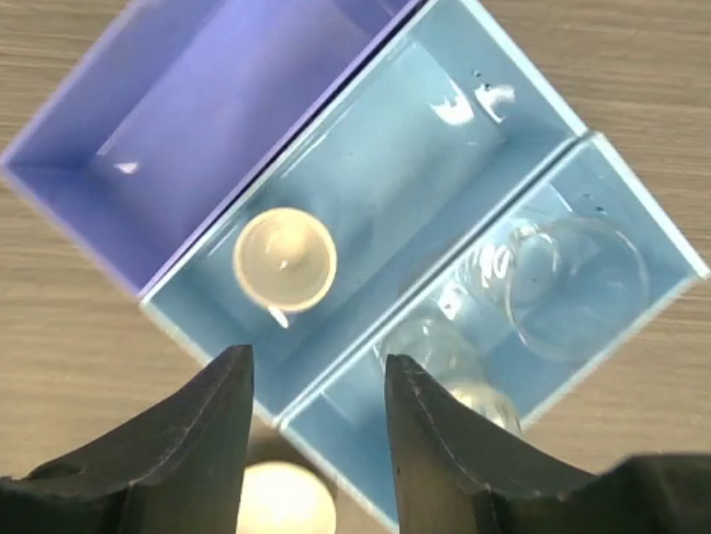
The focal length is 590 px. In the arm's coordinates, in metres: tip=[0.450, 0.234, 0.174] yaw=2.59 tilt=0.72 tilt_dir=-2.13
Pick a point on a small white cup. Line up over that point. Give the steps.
Small white cup: pixel (286, 257)
Spot straight below the gripper: (320, 298)
Gap right in the image ≈ -0.015 m
Gap up in the image ≈ 0.017 m
Image right, in the arm's axes = (cos(yaw), sin(yaw)) = (cos(2.59), sin(2.59)) = (-0.852, 0.524)
Image up, in the arm's axes = (-sin(yaw), cos(yaw)) = (-0.524, -0.852)
Move = gap right × image right + gap up × image up = -0.015 × (-0.852, 0.524) + 0.017 × (-0.524, -0.852) = (0.004, -0.022) m
Goal = tip + move = (0.450, 0.234) + (0.004, -0.022) = (0.454, 0.212) m
Distance to move = √(0.004² + (-0.022)²) = 0.022 m
Already lined up (within 0.02 m)? 0.022 ≥ 0.02, so no
